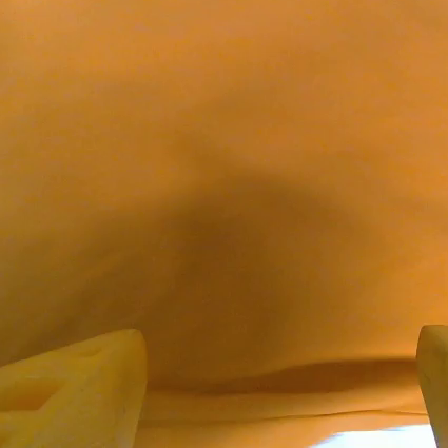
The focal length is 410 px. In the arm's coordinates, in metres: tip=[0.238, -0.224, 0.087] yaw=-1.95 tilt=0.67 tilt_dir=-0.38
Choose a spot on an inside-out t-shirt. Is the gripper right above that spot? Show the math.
Inside-out t-shirt: pixel (270, 153)
Going straight down, the gripper lands at: (281, 320)
Error right in the image ≈ -0.003 m
Error up in the image ≈ 0.071 m
Image right, in the arm's axes = (cos(yaw), sin(yaw)) = (cos(-1.95), sin(-1.95)) = (-0.370, -0.929)
Image up, in the arm's axes = (-sin(yaw), cos(yaw)) = (0.929, -0.370)
Move = error right × image right + error up × image up = -0.003 × (-0.370, -0.929) + 0.071 × (0.929, -0.370) = (0.067, -0.023) m
Goal = tip + move = (0.238, -0.224) + (0.067, -0.023) = (0.305, -0.247) m
Length of the move = √(0.067² + (-0.023)²) = 0.071 m
Lined up (within 0.02 m)? 0.071 ≥ 0.02, so no
